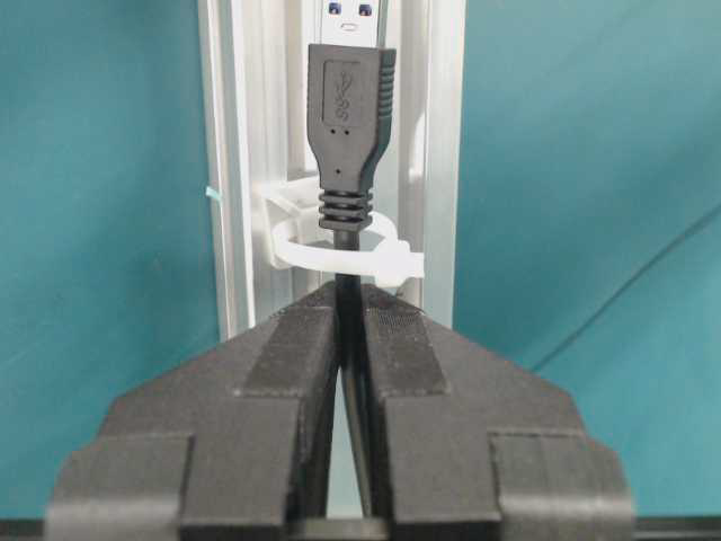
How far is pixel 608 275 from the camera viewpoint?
27.0 cm

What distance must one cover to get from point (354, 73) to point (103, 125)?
0.070 metres

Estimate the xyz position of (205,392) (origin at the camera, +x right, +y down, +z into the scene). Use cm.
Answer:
(-1.8, 1.3, 8.7)

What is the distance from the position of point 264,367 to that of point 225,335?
108 millimetres

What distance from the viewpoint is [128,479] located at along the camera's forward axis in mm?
70

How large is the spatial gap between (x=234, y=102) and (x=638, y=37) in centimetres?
15.0

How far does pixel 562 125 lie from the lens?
0.239 metres

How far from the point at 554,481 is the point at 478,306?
0.584 ft

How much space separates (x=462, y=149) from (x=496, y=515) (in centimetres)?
17.1

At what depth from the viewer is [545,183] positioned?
0.243 meters

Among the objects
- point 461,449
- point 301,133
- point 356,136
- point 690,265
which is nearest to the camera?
point 461,449

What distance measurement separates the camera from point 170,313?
19.7 cm

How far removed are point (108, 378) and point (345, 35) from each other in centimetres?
11.1

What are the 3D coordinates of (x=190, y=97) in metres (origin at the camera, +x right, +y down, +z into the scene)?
(-0.041, -0.046, 0.183)

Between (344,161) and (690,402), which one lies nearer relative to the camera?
(344,161)

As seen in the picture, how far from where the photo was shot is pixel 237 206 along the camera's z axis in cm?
17.2

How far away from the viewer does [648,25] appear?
0.797ft

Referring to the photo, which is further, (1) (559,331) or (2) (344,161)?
(1) (559,331)

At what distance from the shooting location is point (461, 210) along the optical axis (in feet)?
0.759

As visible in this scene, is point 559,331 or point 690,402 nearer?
point 559,331

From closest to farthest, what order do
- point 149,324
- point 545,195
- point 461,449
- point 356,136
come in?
point 461,449, point 356,136, point 149,324, point 545,195

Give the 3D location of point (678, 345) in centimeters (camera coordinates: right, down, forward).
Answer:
(13.2, 2.6, 30.0)

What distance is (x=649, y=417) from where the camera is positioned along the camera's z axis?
305 mm
